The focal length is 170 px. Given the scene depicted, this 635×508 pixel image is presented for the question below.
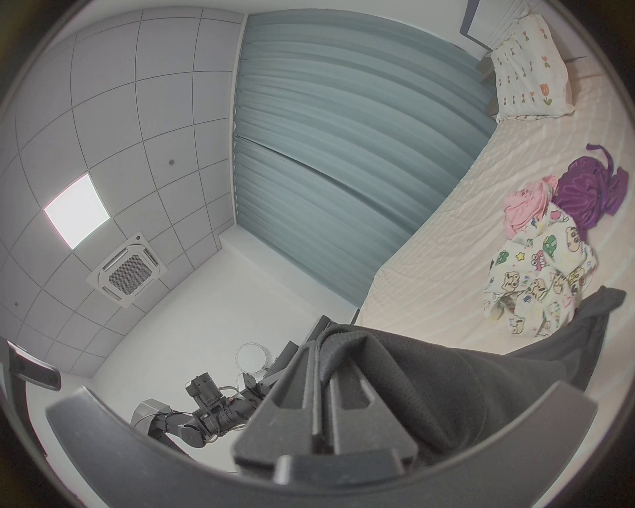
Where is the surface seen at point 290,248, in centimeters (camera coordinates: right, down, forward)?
(-43.1, -9.2, 281.7)

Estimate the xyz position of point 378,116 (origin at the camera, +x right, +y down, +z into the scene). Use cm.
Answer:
(50.6, -112.7, 111.4)

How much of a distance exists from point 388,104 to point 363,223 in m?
1.18

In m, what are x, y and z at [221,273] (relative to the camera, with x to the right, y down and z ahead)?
(-1.776, 0.358, 2.938)

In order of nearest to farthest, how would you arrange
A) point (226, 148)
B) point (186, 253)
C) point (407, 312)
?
point (407, 312), point (226, 148), point (186, 253)

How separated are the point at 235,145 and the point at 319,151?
1359mm

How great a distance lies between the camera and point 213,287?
2.76 meters

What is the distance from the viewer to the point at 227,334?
2404mm

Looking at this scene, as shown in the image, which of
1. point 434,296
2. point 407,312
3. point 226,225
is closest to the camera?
point 434,296

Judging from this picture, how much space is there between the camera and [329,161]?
159.5 cm

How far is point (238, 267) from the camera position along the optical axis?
3090 mm

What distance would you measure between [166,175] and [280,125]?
144.7 centimetres

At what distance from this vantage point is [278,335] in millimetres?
2601

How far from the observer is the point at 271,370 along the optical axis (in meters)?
2.00

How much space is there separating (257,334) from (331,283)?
4.835 feet

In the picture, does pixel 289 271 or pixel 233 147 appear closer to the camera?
pixel 233 147

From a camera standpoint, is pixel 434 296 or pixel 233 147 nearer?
pixel 434 296

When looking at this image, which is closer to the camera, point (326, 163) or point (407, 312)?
point (407, 312)

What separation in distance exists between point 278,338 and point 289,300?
677 mm

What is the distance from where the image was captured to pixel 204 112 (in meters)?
1.39

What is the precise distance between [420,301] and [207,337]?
2.96 meters

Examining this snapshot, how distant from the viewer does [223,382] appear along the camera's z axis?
1989mm

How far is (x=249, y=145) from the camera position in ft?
6.37
